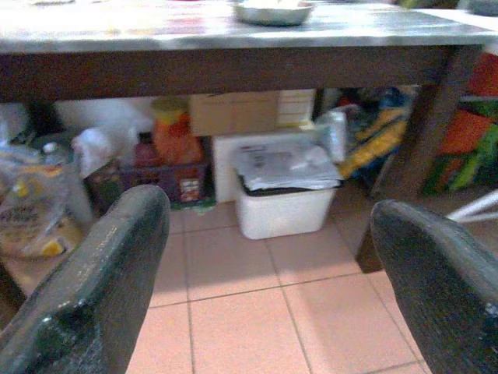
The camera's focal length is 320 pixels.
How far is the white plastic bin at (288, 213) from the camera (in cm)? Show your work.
True span ≈ 30.5 cm
Opposite edges: (237, 210), (325, 216)
Apparent span = √((325 - 237)² + (216 - 210)²) = 88 px
Depth = focal length · true span / apparent span = 320 · 30.5 / 88 = 110.9 cm
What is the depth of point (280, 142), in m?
1.098
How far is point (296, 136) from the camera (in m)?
1.108
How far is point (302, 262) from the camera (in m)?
1.028
